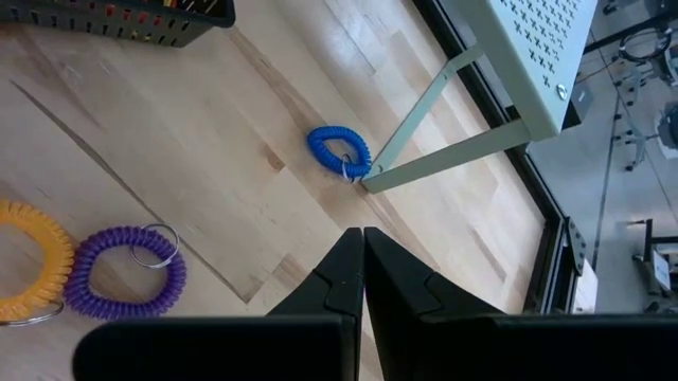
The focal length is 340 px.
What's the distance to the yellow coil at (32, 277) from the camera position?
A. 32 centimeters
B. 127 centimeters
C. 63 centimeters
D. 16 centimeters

D

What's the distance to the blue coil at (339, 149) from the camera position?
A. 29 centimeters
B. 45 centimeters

A

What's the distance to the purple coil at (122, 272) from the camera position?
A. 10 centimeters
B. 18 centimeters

B

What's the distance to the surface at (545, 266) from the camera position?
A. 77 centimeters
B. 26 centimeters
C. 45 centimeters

C

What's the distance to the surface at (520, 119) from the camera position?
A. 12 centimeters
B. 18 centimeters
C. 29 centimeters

B

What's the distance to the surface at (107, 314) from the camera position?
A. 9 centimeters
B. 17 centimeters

B

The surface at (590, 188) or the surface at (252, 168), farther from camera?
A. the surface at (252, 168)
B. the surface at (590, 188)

B

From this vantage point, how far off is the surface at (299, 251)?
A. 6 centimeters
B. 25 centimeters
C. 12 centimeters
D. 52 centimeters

B

